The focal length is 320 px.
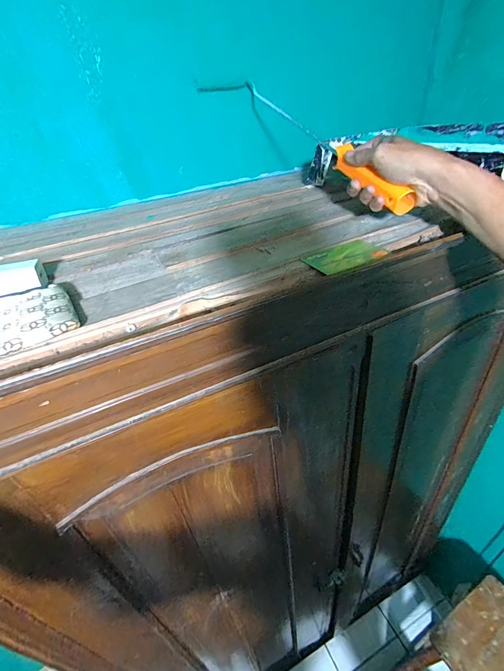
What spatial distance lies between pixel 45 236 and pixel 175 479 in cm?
45.6

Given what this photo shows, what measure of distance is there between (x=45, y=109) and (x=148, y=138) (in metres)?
0.186

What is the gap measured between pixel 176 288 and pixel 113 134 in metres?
0.538

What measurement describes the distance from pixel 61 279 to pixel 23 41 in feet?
1.587

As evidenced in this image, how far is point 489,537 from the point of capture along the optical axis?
1.189 m

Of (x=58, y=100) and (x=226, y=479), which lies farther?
(x=58, y=100)

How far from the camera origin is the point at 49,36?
537mm

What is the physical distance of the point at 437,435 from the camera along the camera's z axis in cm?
91.4

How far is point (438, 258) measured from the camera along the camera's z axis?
1.364 feet

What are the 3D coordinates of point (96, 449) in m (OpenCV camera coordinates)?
(-0.165, 0.121, 0.338)

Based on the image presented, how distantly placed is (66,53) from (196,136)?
0.265 m

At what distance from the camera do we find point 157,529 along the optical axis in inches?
17.80

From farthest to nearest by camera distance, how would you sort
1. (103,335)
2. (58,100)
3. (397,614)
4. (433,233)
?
(397,614) → (58,100) → (433,233) → (103,335)

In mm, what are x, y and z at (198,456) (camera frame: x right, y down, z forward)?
(-70, 160, 418)

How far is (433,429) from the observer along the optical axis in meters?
0.918

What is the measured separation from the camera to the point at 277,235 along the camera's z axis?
1.331ft

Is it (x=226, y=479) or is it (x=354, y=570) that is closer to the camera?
(x=226, y=479)

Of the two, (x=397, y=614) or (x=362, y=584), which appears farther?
(x=397, y=614)

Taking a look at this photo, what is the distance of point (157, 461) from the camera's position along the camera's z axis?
38.4 cm

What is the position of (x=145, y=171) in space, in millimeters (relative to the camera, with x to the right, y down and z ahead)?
(-237, -368, 710)

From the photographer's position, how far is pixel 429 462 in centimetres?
97.3

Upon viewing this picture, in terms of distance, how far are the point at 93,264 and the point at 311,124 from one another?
0.728 metres

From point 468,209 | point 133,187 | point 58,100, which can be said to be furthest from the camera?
point 133,187
